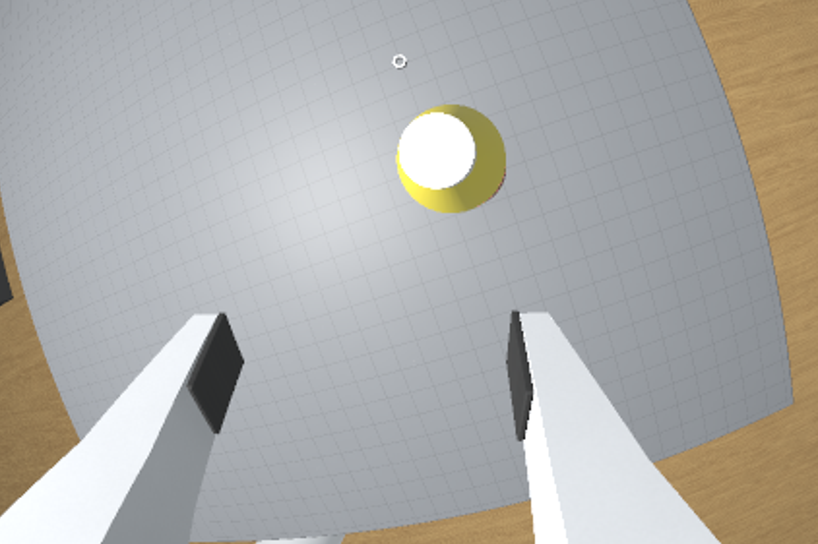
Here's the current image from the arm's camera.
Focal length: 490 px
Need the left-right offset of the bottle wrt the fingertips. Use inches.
right: 0.8 in
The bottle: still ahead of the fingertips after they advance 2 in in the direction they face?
yes
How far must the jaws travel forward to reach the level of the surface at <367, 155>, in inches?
roughly 10.1 in
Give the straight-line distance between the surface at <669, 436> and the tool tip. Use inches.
roughly 13.6 in
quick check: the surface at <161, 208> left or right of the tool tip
left
